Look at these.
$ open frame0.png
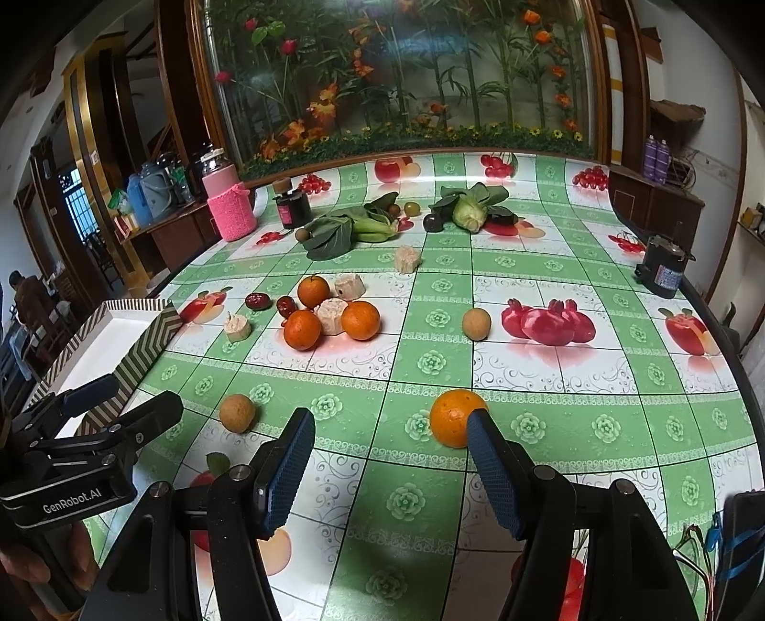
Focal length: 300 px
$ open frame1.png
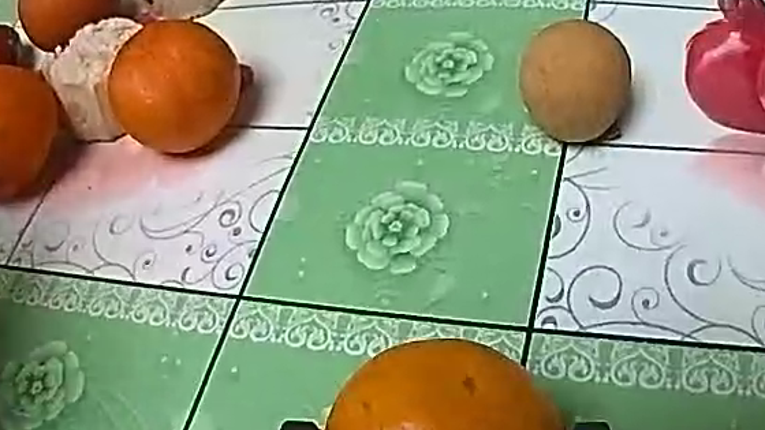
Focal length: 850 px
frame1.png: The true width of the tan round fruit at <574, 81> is 23 millimeters.
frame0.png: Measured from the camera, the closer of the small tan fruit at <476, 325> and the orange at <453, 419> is the orange.
